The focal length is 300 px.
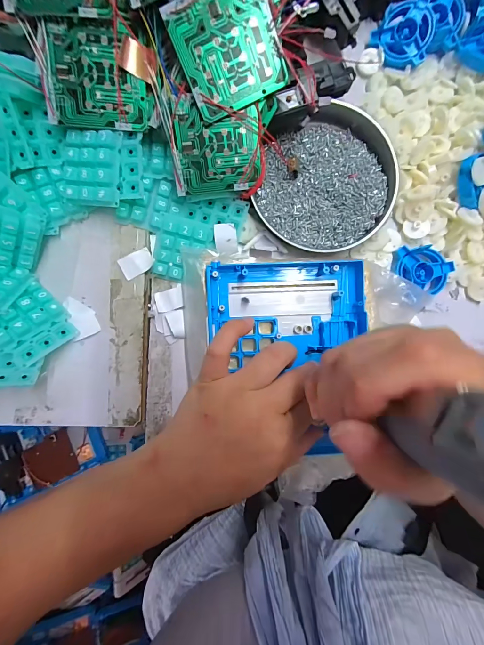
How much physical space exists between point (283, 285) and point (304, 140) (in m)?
0.15

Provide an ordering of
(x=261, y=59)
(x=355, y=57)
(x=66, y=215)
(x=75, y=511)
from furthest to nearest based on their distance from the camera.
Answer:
1. (x=355, y=57)
2. (x=66, y=215)
3. (x=261, y=59)
4. (x=75, y=511)

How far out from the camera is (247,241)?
0.935ft

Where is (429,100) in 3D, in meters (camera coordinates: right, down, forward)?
(0.183, -0.217, 0.291)

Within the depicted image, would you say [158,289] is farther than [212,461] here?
Yes

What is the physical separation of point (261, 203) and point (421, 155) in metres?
0.16

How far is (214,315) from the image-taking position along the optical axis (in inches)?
9.96

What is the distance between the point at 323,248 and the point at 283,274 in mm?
55

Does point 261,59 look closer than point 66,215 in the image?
Yes

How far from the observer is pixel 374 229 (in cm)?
27.8

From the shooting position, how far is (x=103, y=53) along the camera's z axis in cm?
22.7

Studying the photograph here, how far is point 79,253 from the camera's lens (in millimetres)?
272

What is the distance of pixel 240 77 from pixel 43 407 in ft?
1.05

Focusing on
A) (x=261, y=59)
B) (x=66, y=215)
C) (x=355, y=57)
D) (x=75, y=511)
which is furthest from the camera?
(x=355, y=57)

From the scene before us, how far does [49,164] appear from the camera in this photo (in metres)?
0.25

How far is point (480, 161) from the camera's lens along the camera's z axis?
266 mm

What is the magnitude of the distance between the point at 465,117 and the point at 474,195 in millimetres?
82

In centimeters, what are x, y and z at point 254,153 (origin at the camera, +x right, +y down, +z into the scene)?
(1.1, -14.3, 25.3)

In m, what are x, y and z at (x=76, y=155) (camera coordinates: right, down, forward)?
(-0.135, -0.136, 0.243)

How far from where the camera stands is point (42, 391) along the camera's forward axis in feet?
0.88

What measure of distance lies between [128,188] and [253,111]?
120 millimetres

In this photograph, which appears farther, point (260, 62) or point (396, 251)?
point (396, 251)

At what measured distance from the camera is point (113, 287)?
27.3cm
